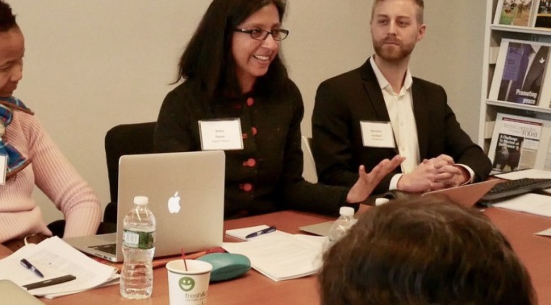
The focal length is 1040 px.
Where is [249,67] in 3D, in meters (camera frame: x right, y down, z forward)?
(-0.08, -0.27, 3.28)

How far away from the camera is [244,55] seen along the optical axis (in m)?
3.27

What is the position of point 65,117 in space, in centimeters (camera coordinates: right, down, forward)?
(-90, -15, 454)

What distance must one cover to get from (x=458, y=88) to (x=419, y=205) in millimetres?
5069

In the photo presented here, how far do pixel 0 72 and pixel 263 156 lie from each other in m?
0.85

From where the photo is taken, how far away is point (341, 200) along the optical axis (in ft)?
10.4

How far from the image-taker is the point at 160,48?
4.81 meters

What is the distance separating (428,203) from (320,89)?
2.49 metres

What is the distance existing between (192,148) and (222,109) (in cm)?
18

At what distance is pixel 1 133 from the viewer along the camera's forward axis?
3.16 metres

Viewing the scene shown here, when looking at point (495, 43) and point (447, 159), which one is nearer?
point (447, 159)

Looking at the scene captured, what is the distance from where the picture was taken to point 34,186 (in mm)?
3559

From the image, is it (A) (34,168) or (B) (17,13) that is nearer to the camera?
(A) (34,168)

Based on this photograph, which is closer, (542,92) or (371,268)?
(371,268)

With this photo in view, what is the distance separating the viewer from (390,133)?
3658mm

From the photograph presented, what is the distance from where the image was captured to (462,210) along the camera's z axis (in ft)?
3.95

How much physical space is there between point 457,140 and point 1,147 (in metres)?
1.66

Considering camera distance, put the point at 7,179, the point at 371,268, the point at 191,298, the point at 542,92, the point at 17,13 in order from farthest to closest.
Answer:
the point at 542,92 → the point at 17,13 → the point at 7,179 → the point at 191,298 → the point at 371,268

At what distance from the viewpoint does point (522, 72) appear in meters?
5.51

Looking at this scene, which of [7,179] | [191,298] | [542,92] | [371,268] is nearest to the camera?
[371,268]

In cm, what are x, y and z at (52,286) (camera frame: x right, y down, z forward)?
(-49, 30, 237)

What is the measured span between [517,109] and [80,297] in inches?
152

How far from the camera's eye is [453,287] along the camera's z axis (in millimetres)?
1115
